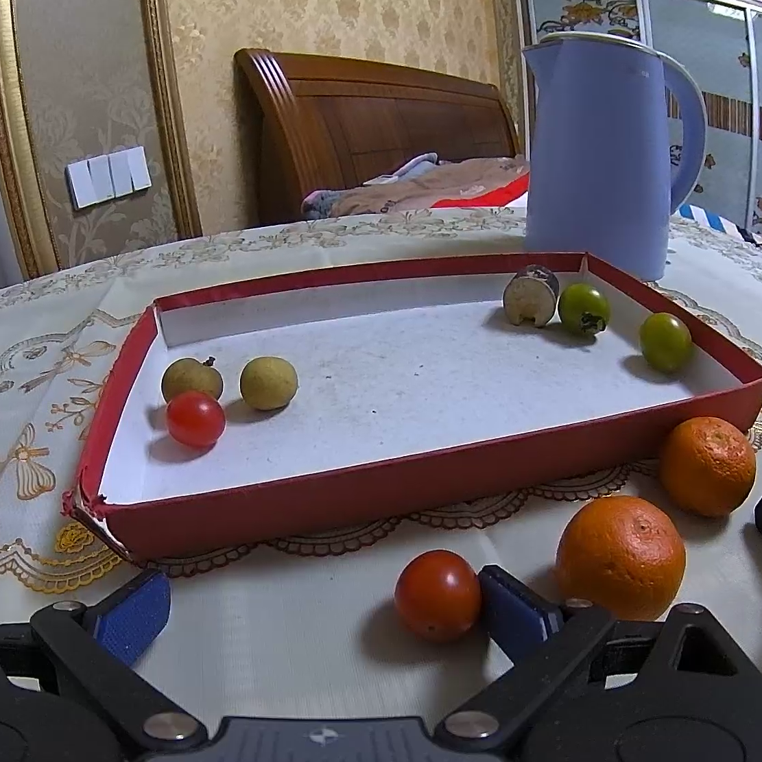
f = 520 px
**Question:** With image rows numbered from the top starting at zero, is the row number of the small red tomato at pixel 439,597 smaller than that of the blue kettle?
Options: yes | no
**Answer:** no

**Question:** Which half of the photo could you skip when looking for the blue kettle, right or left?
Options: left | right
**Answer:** left

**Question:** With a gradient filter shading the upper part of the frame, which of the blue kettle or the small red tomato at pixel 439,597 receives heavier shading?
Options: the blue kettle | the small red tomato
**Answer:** the blue kettle

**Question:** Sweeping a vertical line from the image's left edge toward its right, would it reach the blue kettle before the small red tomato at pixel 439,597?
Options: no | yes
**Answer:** no

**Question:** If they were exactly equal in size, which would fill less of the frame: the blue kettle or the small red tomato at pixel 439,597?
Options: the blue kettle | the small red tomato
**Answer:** the blue kettle

